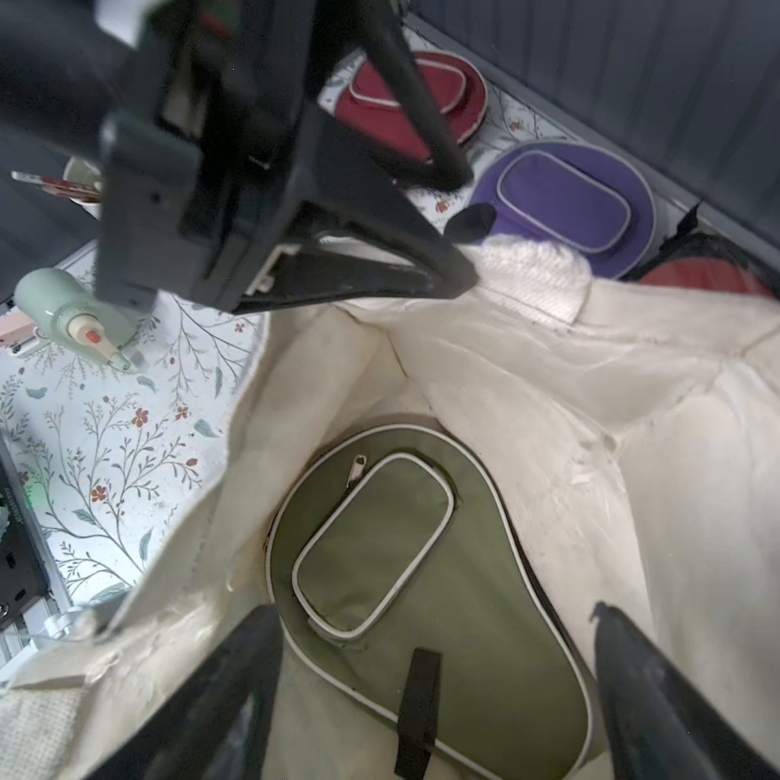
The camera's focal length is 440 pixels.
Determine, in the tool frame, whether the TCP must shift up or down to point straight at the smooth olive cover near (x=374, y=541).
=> down
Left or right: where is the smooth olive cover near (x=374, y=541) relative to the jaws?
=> left
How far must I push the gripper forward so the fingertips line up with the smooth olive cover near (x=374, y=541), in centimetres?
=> approx. 19.9 centimetres
